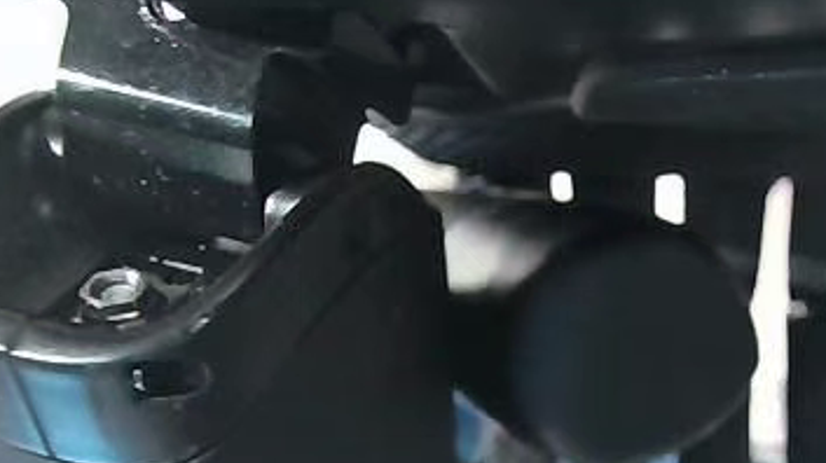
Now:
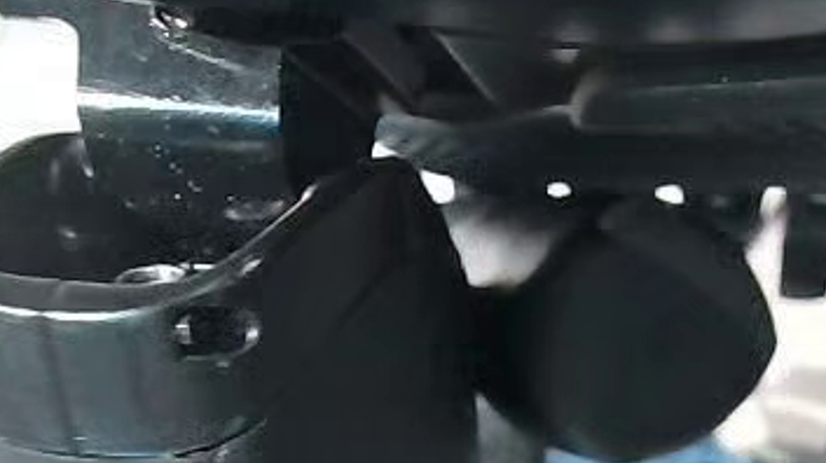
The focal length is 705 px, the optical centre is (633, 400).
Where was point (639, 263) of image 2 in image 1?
moved
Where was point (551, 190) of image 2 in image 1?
moved
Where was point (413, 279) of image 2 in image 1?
on the gripper
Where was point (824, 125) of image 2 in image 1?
on the gripper
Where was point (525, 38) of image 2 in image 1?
on the gripper
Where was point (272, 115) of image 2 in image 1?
moved
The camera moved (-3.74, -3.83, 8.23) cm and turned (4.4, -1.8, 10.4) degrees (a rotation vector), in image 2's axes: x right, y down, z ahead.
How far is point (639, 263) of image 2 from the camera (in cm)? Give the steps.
Same point in image 1: it moved, so can't triangulate
Depth ≈ 8.5 cm
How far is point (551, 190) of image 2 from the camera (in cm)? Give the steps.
Same point in image 1: it moved, so can't triangulate
Depth ≈ 8.9 cm
